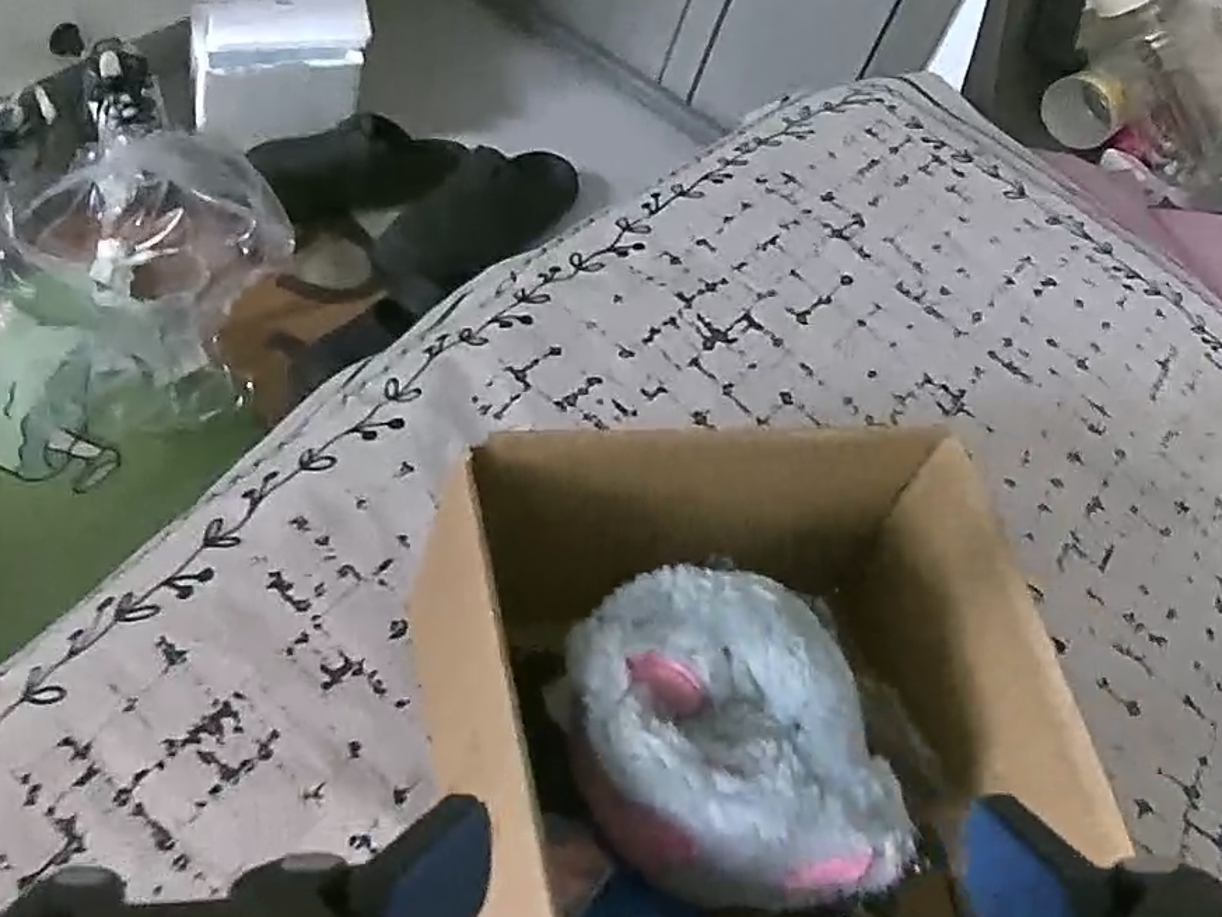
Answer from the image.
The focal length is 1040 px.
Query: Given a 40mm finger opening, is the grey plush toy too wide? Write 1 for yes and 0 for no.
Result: 1
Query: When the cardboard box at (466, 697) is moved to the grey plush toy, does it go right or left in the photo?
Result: right
